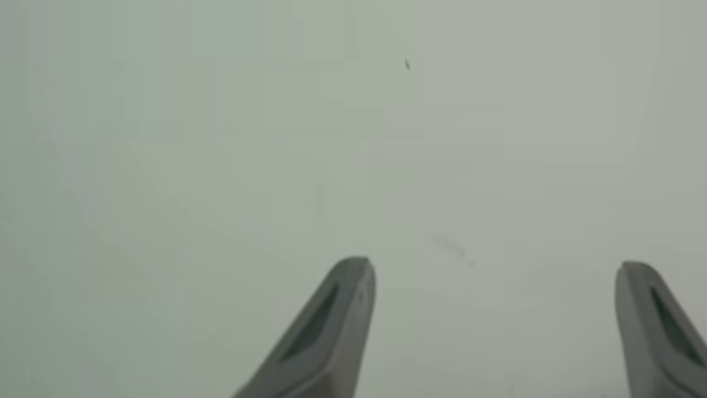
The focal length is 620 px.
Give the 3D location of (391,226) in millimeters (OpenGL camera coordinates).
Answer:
(32, -23, -535)

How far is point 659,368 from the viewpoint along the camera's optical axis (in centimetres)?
7.8

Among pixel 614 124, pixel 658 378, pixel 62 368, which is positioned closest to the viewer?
pixel 658 378

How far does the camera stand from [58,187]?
55.5cm

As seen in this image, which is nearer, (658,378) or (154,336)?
(658,378)

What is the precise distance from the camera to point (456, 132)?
50.7 cm

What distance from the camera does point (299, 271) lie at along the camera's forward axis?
555 mm

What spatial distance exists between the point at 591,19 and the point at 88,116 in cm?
40.4

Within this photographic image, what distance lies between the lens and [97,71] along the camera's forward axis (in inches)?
20.68

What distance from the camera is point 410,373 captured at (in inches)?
22.61

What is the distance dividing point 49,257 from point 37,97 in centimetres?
13.2

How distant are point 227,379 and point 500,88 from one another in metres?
0.353

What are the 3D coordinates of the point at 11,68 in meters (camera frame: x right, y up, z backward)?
(-0.255, 0.100, -0.532)

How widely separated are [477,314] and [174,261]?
10.27 inches

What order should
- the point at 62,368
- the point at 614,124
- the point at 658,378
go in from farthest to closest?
the point at 62,368, the point at 614,124, the point at 658,378

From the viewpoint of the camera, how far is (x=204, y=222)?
1.808 feet

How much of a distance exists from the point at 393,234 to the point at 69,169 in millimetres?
261

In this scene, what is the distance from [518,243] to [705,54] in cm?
22.7

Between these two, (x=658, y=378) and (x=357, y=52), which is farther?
(x=357, y=52)

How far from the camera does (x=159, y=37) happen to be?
51.2 cm

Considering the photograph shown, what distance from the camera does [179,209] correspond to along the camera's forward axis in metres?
0.550

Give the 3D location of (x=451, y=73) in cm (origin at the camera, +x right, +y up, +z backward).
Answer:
(7.8, 10.1, -49.4)
